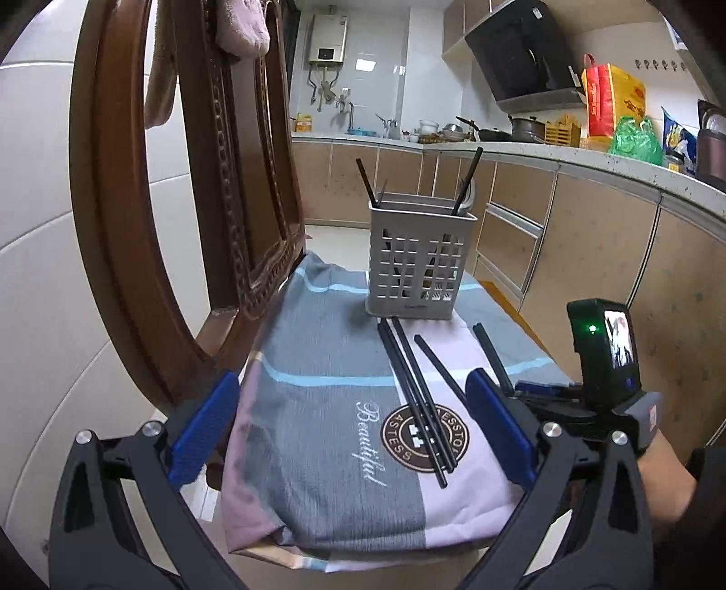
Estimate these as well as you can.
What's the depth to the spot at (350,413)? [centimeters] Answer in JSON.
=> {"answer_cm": 25}
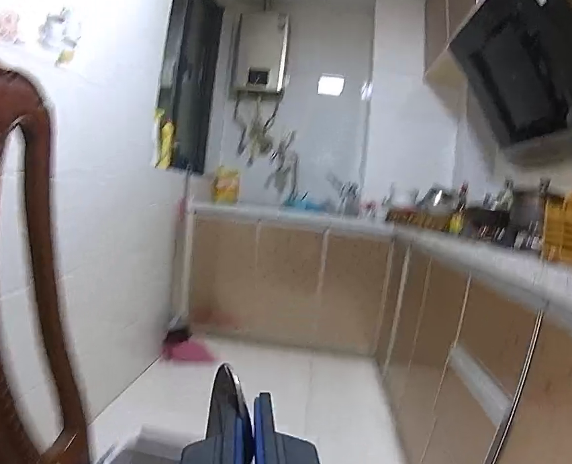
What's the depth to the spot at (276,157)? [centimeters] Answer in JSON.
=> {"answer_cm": 283}
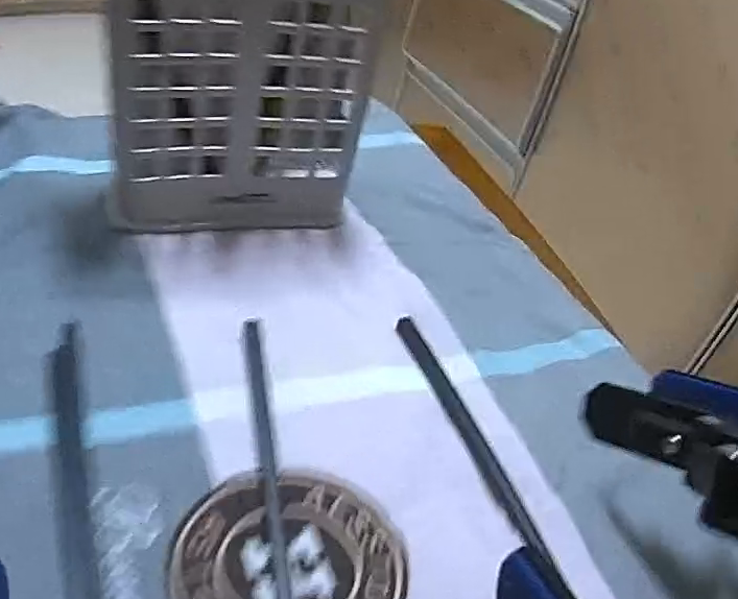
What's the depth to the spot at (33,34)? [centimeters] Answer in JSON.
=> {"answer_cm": 170}
